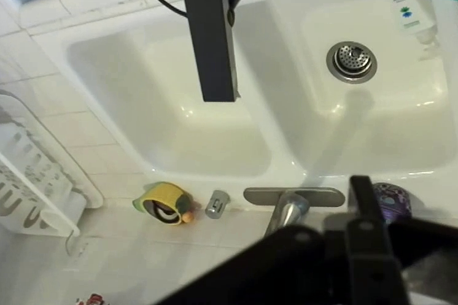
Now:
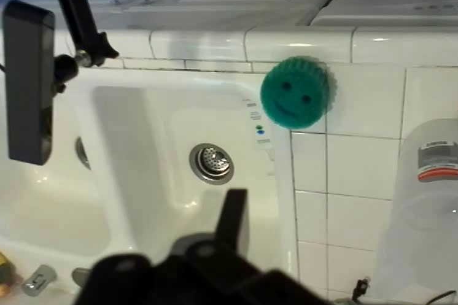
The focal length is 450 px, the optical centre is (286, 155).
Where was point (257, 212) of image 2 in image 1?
[407, 103]
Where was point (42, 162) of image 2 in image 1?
[233, 99]
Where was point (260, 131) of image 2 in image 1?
[406, 13]
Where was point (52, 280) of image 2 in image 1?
[227, 202]
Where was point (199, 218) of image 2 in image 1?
[348, 121]
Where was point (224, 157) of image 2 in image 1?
[362, 52]
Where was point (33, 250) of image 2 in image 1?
[204, 179]
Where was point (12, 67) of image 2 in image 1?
[191, 4]
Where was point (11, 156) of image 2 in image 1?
[204, 98]
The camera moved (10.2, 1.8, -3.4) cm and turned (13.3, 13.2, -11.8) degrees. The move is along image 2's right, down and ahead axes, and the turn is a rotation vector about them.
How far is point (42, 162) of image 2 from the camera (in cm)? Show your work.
Same point in image 1: (233, 99)
Lens distortion: small
With the camera's turn undone = (233, 99) rotated by (-13.3, -13.2, 11.8) degrees = (126, 182)
Disparity in x = 126 - 42 = 84 px
Pixels from centre = 126 - 286 = -160 px
Depth = (focal length · move right - pixels from centre · move ahead) / disparity = (450 · 10.2 - (-160) · (-3.4)) / 84 = (4590 - 544) / 84 = 4046 / 84 = 48.2 cm
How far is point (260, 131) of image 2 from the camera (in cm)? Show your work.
Same point in image 1: (406, 13)
Lens distortion: small
With the camera's turn undone = (406, 13) rotated by (-13.3, -13.2, 11.8) degrees = (311, 140)
Disparity in x = 311 - 260 = 51 px
Pixels from centre = 311 - 286 = 25 px
Depth = (focal length · move right - pixels from centre · move ahead) / disparity = (450 · 10.2 - 25 · (-3.4)) / 51 = (4590 - (-85)) / 51 = 4675 / 51 = 91.7 cm
